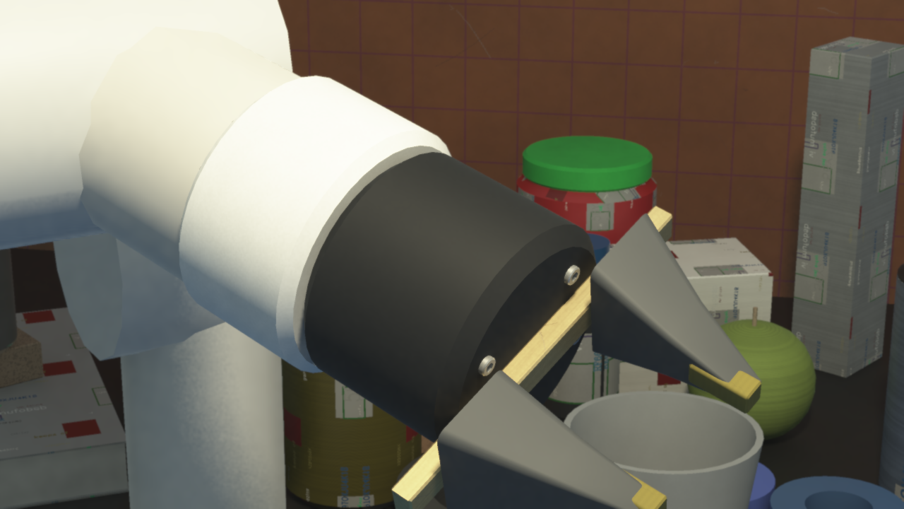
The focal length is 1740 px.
Tell me how far into the scene the box seen at (848, 201) sits, measured from the camera. Use centimetres.

99.4

Tell me how far into the scene the spot at pixel (897, 417) sits, measured from the camera. Use centimetres.

85.1

Tell me how far into the scene the spot at pixel (698, 62) sits, measured from the camera. Use centimetres.

122.2

Tell me how far into the scene the spot at pixel (604, 51) sits, measured from the camera. Use centimetres.

123.2

Tell me how far into the scene the spot at pixel (591, 235) sits, measured from the camera. Use centimetres.

93.2

Tell me how far into the scene the spot at pixel (414, 284) sits, measured from the camera. Use centimetres.

41.3

Could you estimate how far the spot at pixel (158, 479) is from the camera? Use centimetres.

69.1

